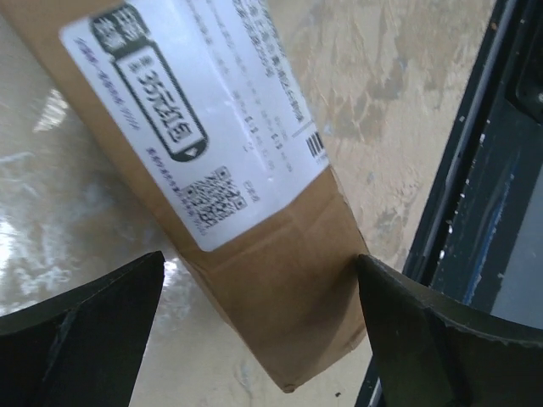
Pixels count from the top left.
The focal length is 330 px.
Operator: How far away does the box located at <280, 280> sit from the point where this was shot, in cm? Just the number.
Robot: 12.3
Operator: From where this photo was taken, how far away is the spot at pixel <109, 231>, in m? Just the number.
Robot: 0.167
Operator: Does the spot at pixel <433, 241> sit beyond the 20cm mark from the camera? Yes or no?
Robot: Yes
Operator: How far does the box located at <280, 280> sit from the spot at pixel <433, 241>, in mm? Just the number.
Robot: 227
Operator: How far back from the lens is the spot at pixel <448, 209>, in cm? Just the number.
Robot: 30.2
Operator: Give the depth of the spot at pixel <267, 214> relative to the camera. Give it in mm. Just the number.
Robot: 115
